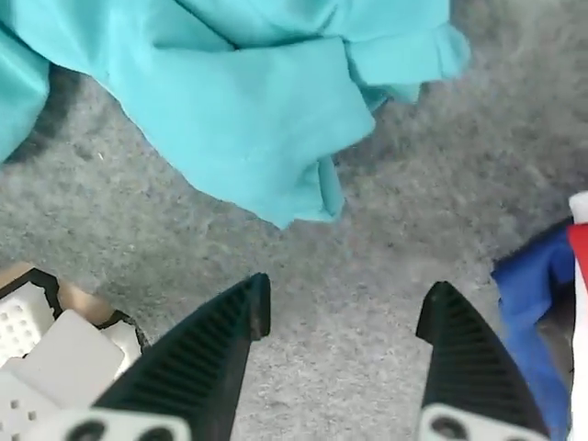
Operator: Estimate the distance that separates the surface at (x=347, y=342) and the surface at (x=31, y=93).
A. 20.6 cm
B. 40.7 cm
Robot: A
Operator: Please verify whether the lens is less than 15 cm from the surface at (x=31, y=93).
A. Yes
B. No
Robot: B
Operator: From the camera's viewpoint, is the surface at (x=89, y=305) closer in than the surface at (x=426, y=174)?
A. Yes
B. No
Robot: B
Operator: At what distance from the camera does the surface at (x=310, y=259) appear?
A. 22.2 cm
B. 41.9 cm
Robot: A
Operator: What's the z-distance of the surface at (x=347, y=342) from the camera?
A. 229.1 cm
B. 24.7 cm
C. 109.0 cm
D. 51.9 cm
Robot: B
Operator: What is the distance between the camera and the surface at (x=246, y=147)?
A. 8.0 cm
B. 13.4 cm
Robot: B
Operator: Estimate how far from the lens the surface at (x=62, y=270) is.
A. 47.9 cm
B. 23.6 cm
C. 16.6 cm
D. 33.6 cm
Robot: B
